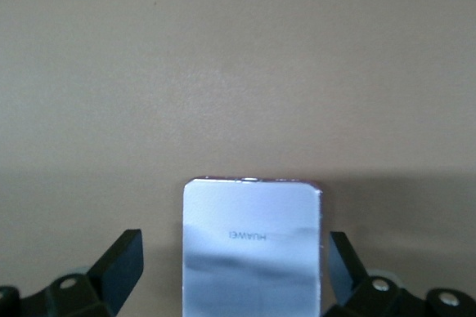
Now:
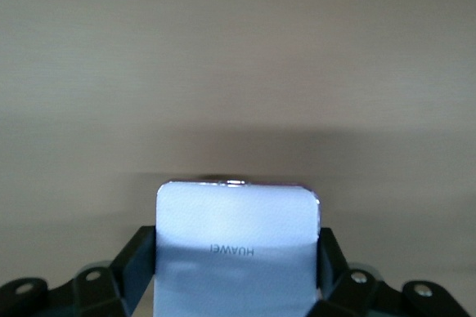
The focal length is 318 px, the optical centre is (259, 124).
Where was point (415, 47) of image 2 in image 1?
out of view
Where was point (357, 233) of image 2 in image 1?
out of view
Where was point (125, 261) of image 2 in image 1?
on the gripper
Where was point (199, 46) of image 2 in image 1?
out of view
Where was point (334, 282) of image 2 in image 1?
on the gripper
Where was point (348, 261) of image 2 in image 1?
on the gripper
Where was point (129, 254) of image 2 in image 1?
on the gripper
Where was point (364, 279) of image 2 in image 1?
on the gripper
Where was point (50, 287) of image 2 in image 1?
on the gripper
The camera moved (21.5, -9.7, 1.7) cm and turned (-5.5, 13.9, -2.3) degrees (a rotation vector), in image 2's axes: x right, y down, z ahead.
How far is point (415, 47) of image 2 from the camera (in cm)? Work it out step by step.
Same point in image 1: out of view, so can't triangulate
Depth ≈ 19.5 cm
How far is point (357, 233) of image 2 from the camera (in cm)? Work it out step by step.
Same point in image 1: out of view, so can't triangulate
Depth ≈ 19.6 cm
